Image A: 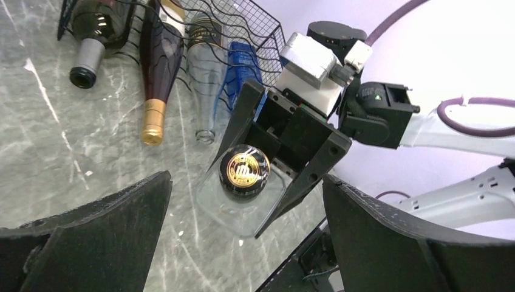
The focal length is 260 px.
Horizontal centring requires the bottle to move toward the right.
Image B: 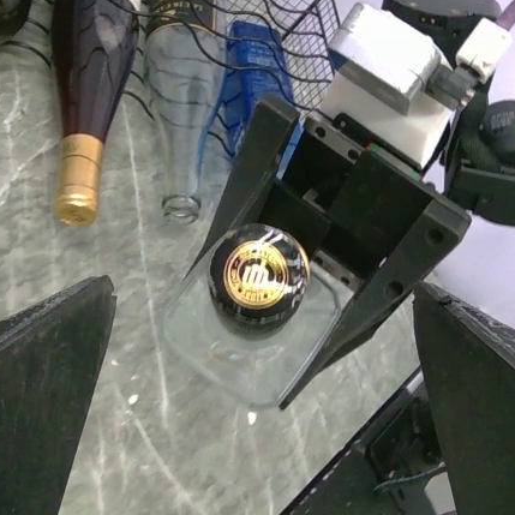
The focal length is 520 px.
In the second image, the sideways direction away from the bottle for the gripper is right.
